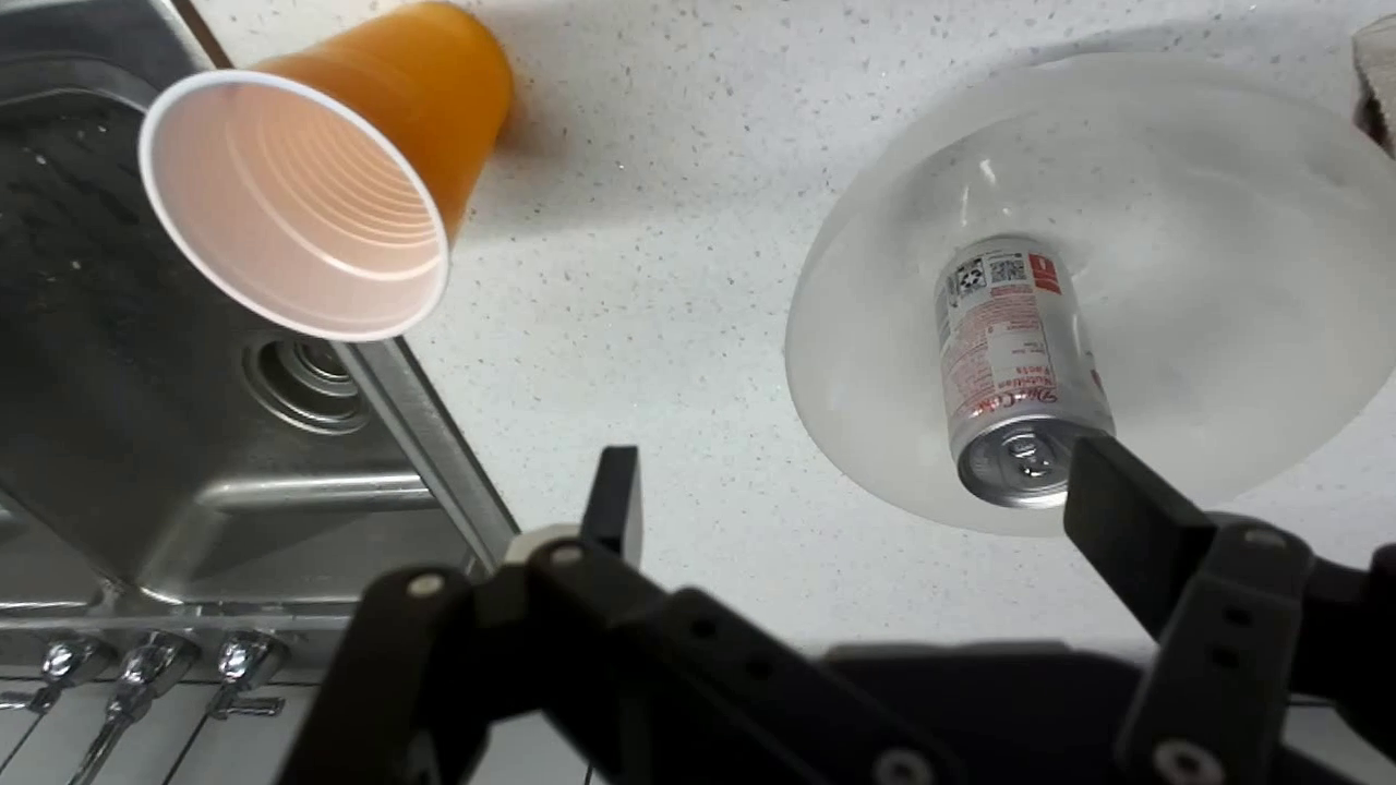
Query: open gripper how much for the cup seen at column 317, row 148? Report lengths in cm.
Result: 10.8 centimeters
Query: At what distance from the camera does the silver can seen at column 1020, row 379 appear? Report lengths in cm.
Result: 28.4 centimeters
Query: What's the distance from my viewpoint to the cup seen at column 317, row 148? Report lengths in cm.
Result: 26.5 centimeters
